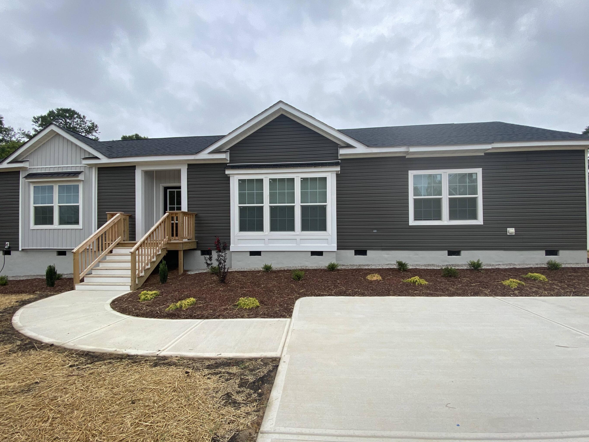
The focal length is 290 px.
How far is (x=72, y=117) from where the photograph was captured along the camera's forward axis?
49.9 metres

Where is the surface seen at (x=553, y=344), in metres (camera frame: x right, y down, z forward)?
(3.24, 1.54, 3.60)

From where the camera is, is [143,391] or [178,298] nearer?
[143,391]

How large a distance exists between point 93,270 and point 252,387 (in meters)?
7.54

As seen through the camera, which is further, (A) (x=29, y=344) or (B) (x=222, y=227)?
(B) (x=222, y=227)

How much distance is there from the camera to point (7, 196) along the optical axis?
36.7 ft

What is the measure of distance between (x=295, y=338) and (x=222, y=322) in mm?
1384

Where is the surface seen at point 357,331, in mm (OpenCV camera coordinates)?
(909, 1597, 4134)

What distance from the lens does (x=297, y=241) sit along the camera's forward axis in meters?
9.79

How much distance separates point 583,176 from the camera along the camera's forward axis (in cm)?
939

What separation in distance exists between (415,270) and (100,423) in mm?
8354

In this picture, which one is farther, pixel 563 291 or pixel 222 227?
pixel 222 227

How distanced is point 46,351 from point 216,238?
5536 mm

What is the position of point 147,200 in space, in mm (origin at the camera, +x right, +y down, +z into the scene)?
(-5596, -785, 10905)

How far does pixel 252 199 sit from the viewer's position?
395 inches

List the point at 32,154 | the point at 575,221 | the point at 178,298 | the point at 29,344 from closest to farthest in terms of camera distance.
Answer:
the point at 29,344, the point at 178,298, the point at 575,221, the point at 32,154

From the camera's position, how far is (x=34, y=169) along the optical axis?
11.1 meters

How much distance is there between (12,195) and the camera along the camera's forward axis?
1115 centimetres

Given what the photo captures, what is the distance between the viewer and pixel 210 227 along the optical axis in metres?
10.3

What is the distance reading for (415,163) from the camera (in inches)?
387

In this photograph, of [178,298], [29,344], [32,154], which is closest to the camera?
[29,344]

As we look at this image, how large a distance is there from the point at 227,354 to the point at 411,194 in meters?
8.38

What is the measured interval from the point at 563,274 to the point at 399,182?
16.7 feet
